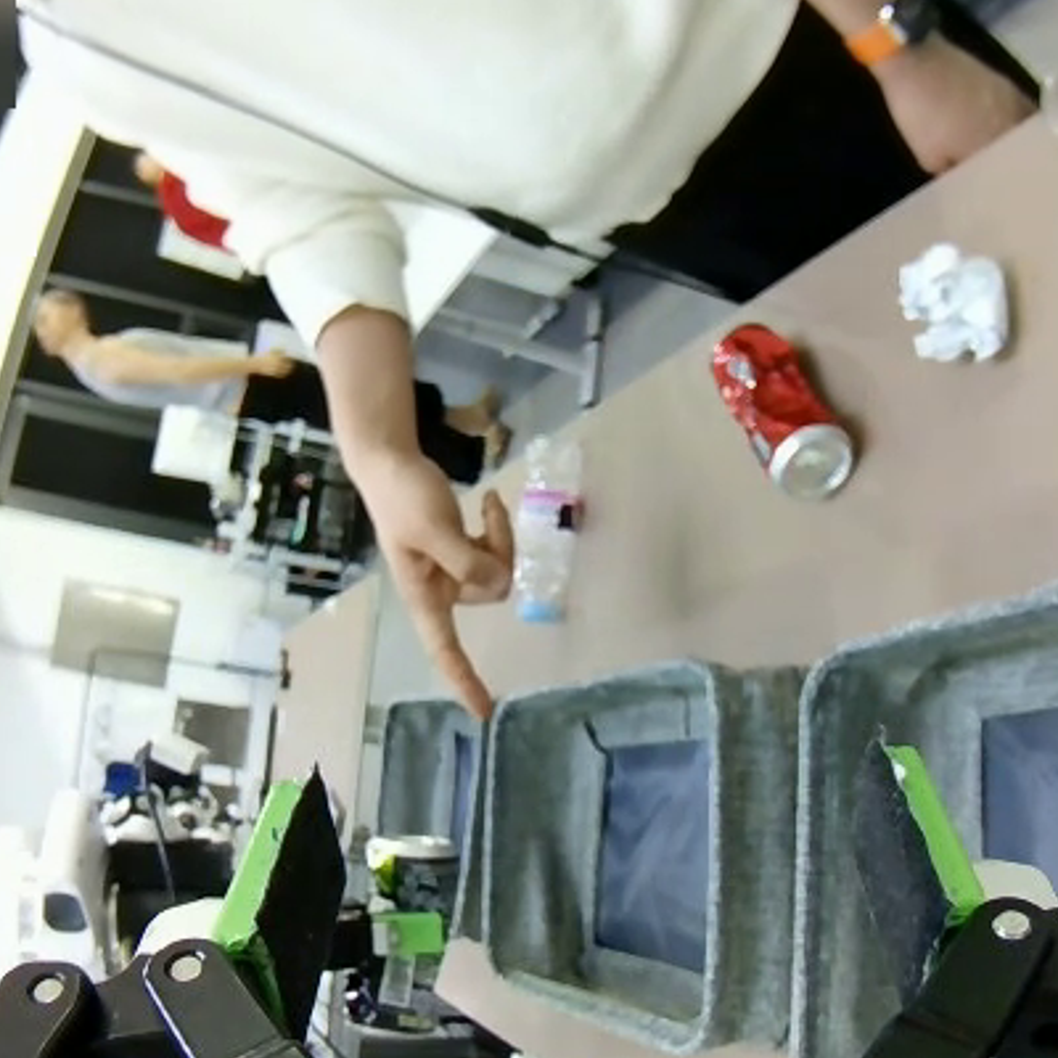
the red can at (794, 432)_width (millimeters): 48
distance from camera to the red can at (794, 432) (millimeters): 534
